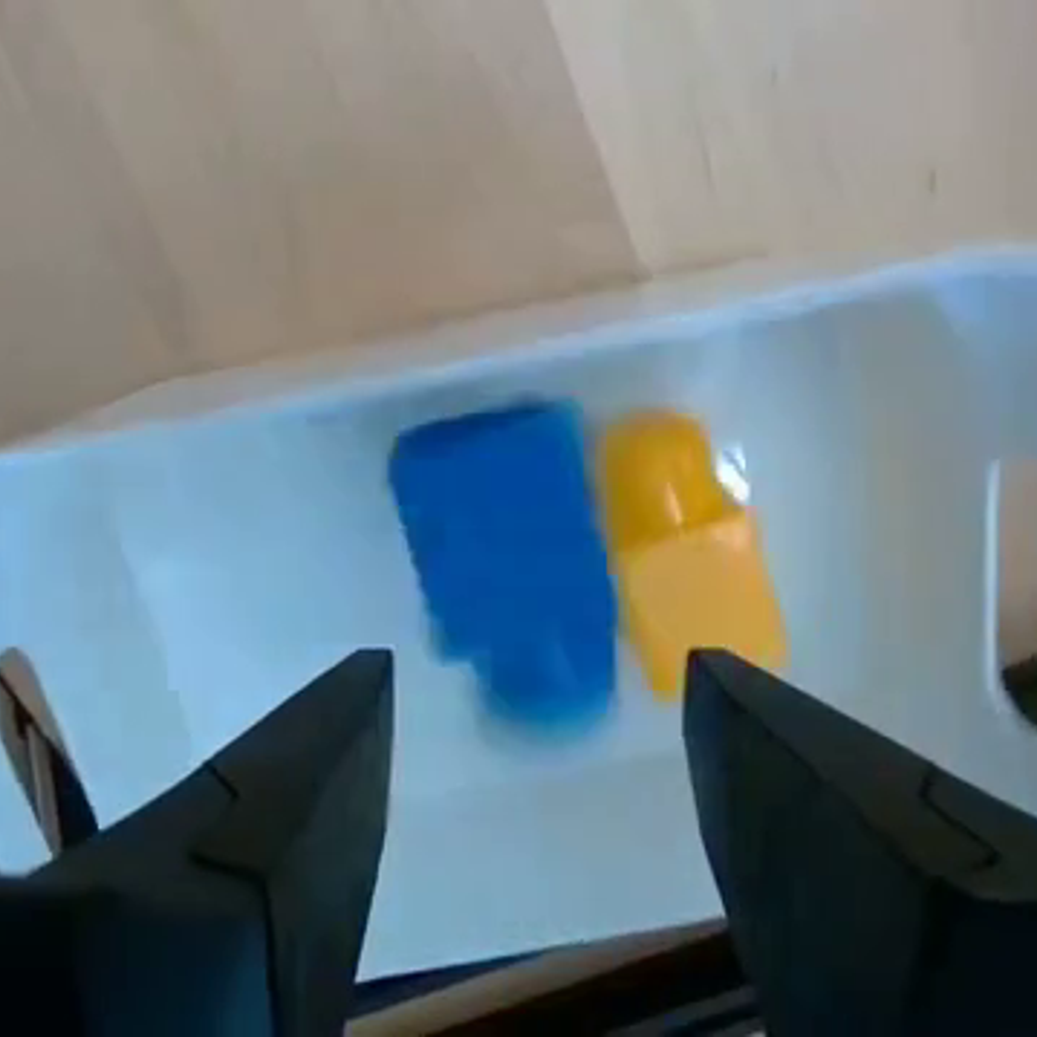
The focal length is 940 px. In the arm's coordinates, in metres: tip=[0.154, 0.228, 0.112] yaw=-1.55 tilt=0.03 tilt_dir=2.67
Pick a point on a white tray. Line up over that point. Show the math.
White tray: pixel (1024, 342)
Where the gripper would land: (514, 476)
Offset right in the picture ≈ 0.085 m
Offset up in the picture ≈ 0.028 m
Picture right, in the arm's axes = (cos(yaw), sin(yaw)) = (cos(-1.55), sin(-1.55)) = (0.021, -1.000)
Picture up, in the arm's axes = (-sin(yaw), cos(yaw)) = (1.000, 0.021)
Move = offset right × picture right + offset up × picture up = 0.085 × (0.021, -1.000) + 0.028 × (1.000, 0.021) = (0.030, -0.084) m
Target = tip + move = (0.154, 0.228) + (0.030, -0.084) = (0.184, 0.144) m
Distance to move = √(0.030² + (-0.084)²) = 0.089 m
Already lined up (within 0.02 m)? 0.089 ≥ 0.02, so no
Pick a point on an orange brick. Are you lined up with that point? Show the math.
Orange brick: pixel (694, 547)
Where the gripper would land: (514, 476)
Offset right in the picture ≈ 0.042 m
Offset up in the picture ≈ -0.023 m
Picture right, in the arm's axes = (cos(yaw), sin(yaw)) = (cos(-1.55), sin(-1.55)) = (0.021, -1.000)
Picture up, in the arm's axes = (-sin(yaw), cos(yaw)) = (1.000, 0.021)
Move = offset right × picture right + offset up × picture up = 0.042 × (0.021, -1.000) + (-0.023) × (1.000, 0.021) = (-0.022, -0.042) m
Target = tip + move = (0.154, 0.228) + (-0.022, -0.042) = (0.132, 0.186) m
Distance to move = √((-0.022)² + (-0.042)²) = 0.047 m
Lined up (within 0.02 m)? 0.047 ≥ 0.02, so no
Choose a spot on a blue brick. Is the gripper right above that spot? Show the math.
Blue brick: pixel (504, 561)
Where the gripper would land: (514, 476)
Offset right in the picture ≈ -0.001 m
Offset up in the picture ≈ -0.017 m
Picture right, in the arm's axes = (cos(yaw), sin(yaw)) = (cos(-1.55), sin(-1.55)) = (0.021, -1.000)
Picture up, in the arm's axes = (-sin(yaw), cos(yaw)) = (1.000, 0.021)
Move = offset right × picture right + offset up × picture up = -0.001 × (0.021, -1.000) + (-0.017) × (1.000, 0.021) = (-0.017, 0.001) m
Target = tip + move = (0.154, 0.228) + (-0.017, 0.001) = (0.137, 0.229) m
Distance to move = √((-0.017)² + 0.001²) = 0.017 m
Lined up (within 0.02 m)? 0.017 < 0.02, so yes
